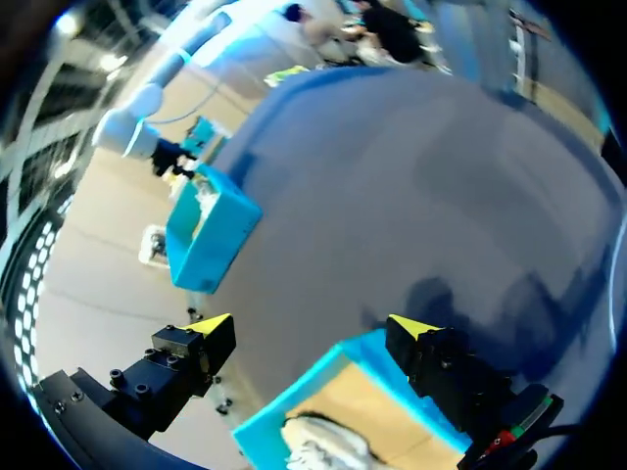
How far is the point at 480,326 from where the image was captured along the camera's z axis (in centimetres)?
20.7

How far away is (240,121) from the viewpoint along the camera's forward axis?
6.678ft

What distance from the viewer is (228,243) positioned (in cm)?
52.6

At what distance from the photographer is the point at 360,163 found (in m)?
0.421

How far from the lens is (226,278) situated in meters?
0.560

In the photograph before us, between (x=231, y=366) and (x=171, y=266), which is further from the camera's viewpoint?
(x=231, y=366)

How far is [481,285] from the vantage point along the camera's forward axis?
225mm

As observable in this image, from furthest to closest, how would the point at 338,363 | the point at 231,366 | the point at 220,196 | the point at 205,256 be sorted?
the point at 231,366, the point at 205,256, the point at 220,196, the point at 338,363

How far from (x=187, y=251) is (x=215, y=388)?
174.8cm

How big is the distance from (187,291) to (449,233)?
2.676m

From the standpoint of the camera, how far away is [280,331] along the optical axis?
40.2cm

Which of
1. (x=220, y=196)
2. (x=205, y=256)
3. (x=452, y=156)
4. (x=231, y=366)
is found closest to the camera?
(x=452, y=156)

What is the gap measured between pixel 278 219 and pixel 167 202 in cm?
264.1

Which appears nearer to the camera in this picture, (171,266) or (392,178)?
(392,178)

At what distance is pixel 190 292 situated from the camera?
222.5 cm

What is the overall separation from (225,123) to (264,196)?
2033 mm

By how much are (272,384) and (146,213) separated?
104.42 inches

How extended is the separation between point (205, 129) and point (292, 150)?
130.5cm

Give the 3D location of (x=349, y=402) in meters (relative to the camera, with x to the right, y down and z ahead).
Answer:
(0.065, 0.281, 0.272)

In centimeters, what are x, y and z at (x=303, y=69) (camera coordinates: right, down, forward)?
(-7.8, -156.9, 142.3)

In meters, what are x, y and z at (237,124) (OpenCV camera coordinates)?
(-0.866, -1.344, 2.043)

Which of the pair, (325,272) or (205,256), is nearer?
(325,272)

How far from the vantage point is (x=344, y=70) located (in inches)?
23.52
